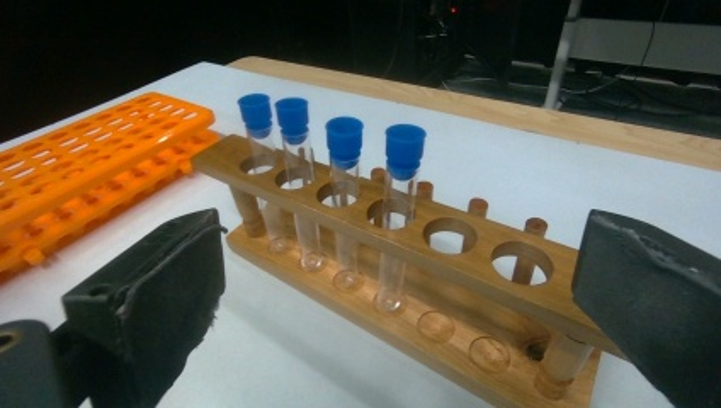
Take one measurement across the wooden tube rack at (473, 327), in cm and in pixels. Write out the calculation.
Real size ≈ 24.6 cm
Opposite edges: (211, 147), (598, 362)
Size in the image = √((598 − 211)² + (362 − 147)²) = 443 px
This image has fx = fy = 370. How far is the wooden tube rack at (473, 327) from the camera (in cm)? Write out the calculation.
Depth = focal length × real size / size in the image = 370 × 24.6 / 443 = 20.5 cm
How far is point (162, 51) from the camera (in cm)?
120.3
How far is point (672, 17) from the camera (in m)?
1.46
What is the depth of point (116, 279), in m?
0.06
